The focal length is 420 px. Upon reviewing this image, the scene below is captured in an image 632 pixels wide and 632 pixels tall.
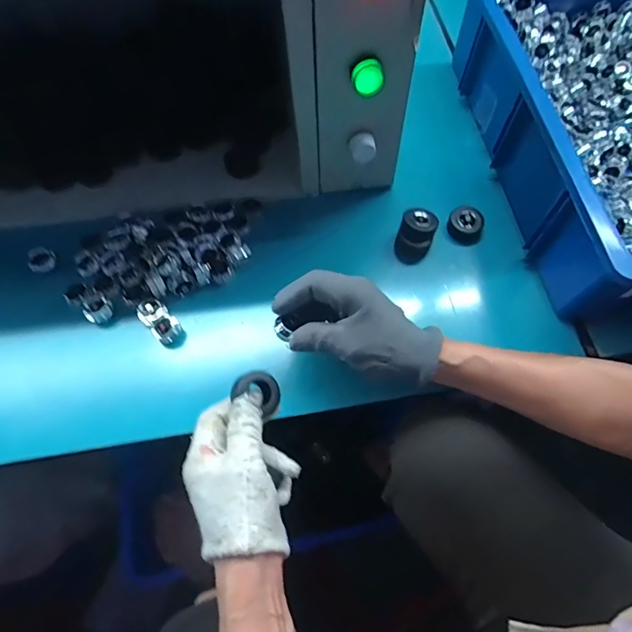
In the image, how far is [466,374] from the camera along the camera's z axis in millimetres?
329

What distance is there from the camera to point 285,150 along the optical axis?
1.639 ft

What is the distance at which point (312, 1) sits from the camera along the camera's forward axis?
0.322m

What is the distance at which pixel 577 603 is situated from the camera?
36.2 cm

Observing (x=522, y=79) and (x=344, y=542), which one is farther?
(x=344, y=542)

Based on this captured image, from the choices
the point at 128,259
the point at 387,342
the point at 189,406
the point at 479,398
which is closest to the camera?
the point at 387,342

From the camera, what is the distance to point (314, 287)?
332 millimetres

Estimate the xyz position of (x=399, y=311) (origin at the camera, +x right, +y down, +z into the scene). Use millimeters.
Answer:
(70, -3, 348)

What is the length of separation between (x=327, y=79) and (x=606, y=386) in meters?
0.339

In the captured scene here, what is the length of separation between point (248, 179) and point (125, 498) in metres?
0.575

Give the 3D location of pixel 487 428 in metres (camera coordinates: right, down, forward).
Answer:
(0.151, 0.099, 0.360)

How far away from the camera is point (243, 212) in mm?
471

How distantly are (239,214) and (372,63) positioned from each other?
198mm

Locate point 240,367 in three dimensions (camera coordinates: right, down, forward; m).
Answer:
(-0.071, 0.050, 0.408)

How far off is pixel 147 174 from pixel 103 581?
65.7cm

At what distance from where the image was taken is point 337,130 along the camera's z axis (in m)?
0.418

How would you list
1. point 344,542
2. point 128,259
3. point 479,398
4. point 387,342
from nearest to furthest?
point 387,342
point 479,398
point 128,259
point 344,542

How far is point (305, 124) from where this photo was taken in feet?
1.348

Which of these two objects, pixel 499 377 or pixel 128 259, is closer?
pixel 499 377

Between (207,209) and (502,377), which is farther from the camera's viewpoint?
(207,209)

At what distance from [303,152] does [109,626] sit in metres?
0.803

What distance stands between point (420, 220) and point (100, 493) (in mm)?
664

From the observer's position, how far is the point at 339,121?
1.345 feet
